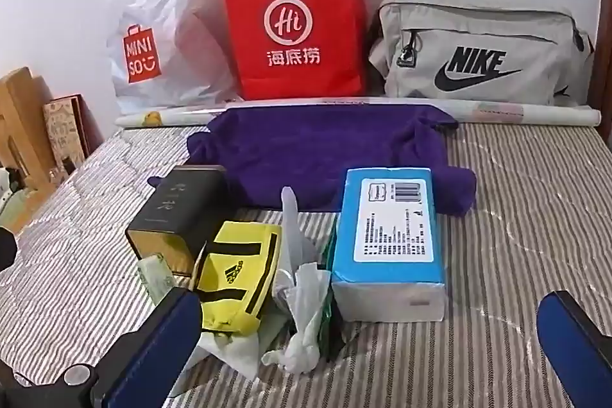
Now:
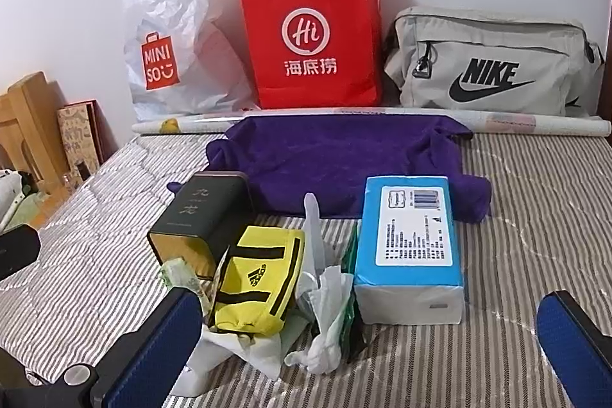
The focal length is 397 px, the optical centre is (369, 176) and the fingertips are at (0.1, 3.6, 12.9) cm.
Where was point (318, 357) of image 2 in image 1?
[296, 356]
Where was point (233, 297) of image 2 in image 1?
[210, 295]
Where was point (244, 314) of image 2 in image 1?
[220, 312]
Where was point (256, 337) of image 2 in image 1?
[233, 335]
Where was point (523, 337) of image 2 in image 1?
[508, 335]
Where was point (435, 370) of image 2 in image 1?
[416, 369]
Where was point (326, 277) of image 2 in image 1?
[302, 274]
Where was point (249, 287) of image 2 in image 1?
[226, 284]
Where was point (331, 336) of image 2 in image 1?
[309, 334]
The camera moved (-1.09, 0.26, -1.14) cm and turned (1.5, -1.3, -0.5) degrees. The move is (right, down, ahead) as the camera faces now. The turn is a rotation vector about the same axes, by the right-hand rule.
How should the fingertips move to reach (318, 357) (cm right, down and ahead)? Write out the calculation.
Same point in image 1: (296, 356)
Lens distortion: too large to triangulate
Depth ≈ 28.6 cm
Right of the camera ≈ -4.0 cm
Down from the camera ≈ 14.2 cm
From the fingertips = (right, down, depth) − fingertips = (-4.0, 14.2, 28.6) − (0.1, 3.6, 12.9) = (-4.1, 10.6, 15.7) cm
Is that point where the fingertips would close? no
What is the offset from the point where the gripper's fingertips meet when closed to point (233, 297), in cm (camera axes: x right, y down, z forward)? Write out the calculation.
Same point in image 1: (210, 295)
Lens distortion: too large to triangulate
Depth ≈ 32.3 cm
Right of the camera ≈ -12.0 cm
Down from the camera ≈ 10.6 cm
From the fingertips = (right, down, depth) − fingertips = (-12.0, 10.6, 32.3) − (0.1, 3.6, 12.9) = (-12.1, 7.0, 19.4) cm
Is that point where the fingertips would close? no
